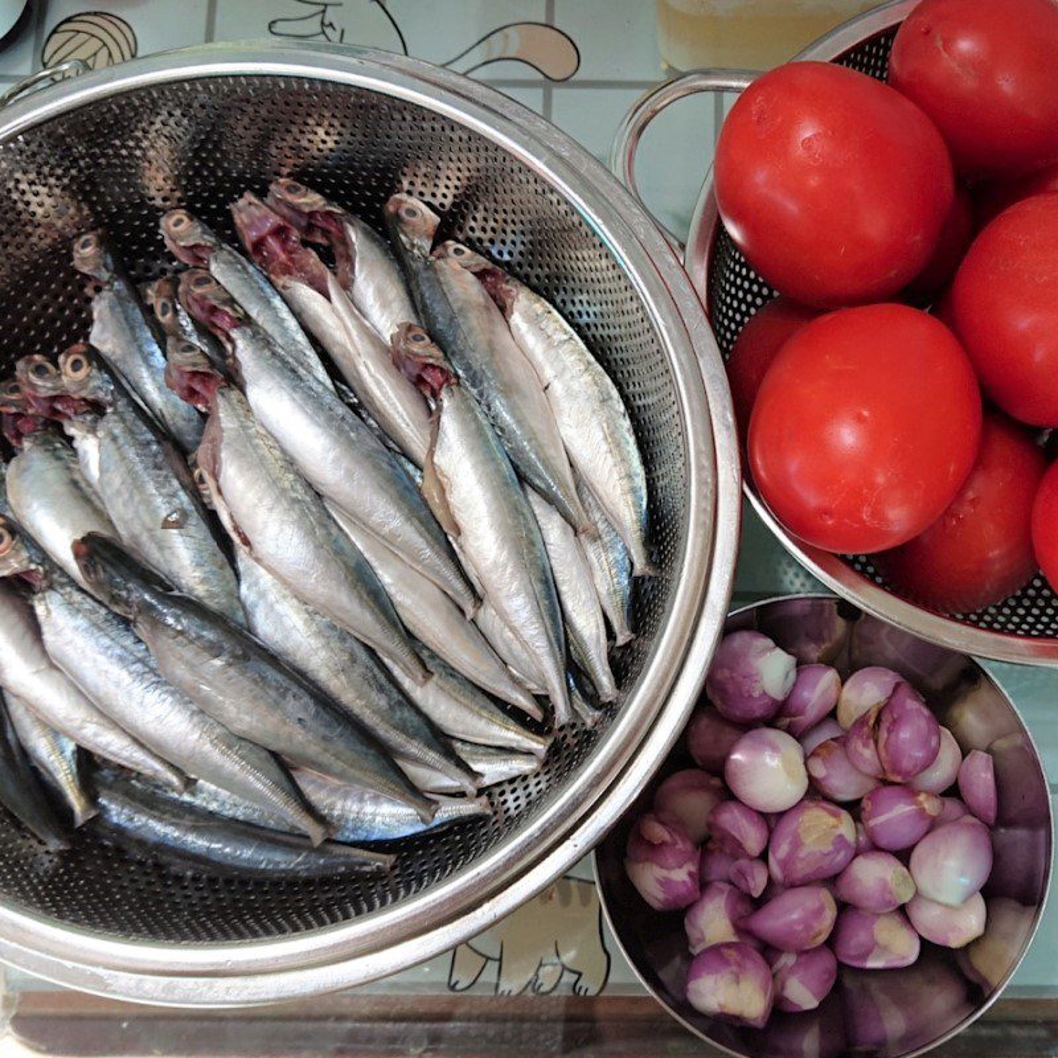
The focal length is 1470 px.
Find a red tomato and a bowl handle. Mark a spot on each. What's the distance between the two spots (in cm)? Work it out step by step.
Red tomato: at (864, 429), depth ≈ 41.0 cm
Bowl handle: at (652, 110), depth ≈ 46.9 cm
Offset across the image ≈ 11.9 cm
Depth offset = 46.9 − 41.0 = 5.9 cm
Straight-line distance = √(offset across the image² + depth offset²) = √(11.9² + 5.9²) = 13.3 cm
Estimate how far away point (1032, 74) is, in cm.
43.0
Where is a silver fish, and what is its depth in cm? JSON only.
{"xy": [489, 512], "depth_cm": 45.3}
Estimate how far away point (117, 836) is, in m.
0.47
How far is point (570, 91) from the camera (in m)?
0.59
